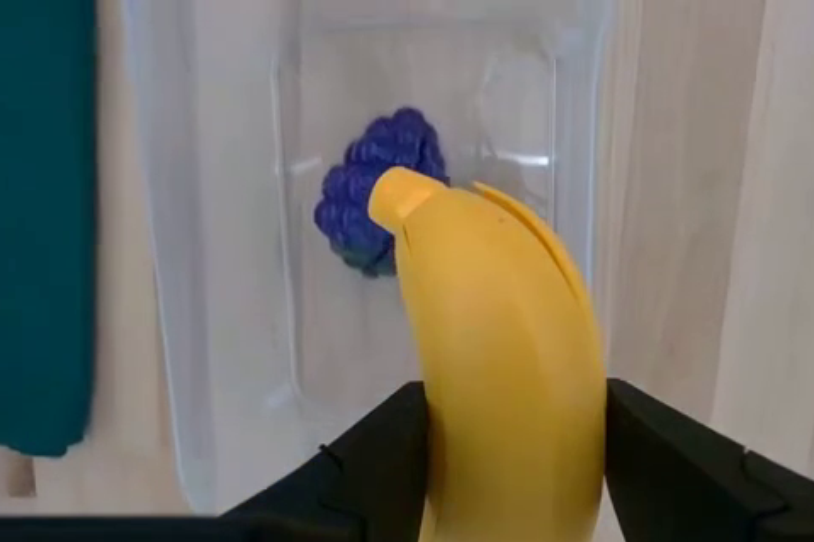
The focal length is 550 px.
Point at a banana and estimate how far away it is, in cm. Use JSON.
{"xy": [493, 289], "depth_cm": 8.8}
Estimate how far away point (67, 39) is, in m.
0.229
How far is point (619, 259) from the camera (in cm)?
23.8
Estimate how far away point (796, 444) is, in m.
0.248
